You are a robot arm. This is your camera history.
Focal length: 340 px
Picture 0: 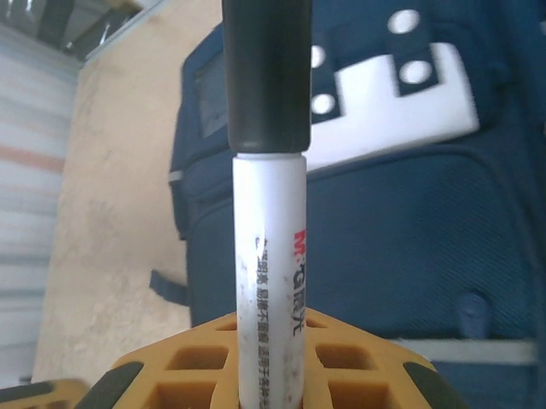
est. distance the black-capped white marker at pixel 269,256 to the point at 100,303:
0.599 m.
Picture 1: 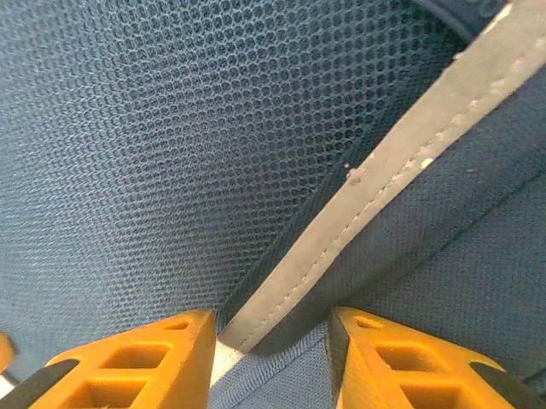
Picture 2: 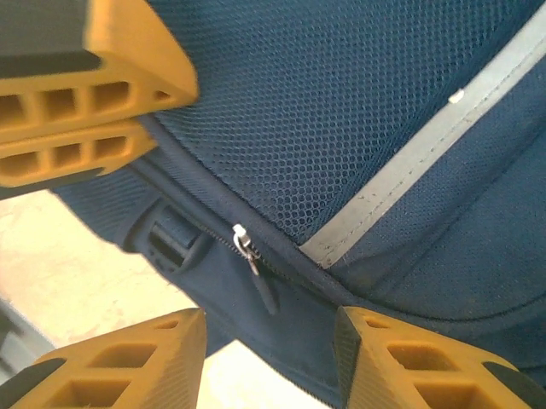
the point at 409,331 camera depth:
0.075 m.
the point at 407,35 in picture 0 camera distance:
0.213 m.
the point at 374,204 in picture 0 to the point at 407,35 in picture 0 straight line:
0.113 m.
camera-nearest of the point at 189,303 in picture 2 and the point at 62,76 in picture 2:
The point at 62,76 in picture 2.
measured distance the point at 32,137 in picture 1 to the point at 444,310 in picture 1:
0.118 m.
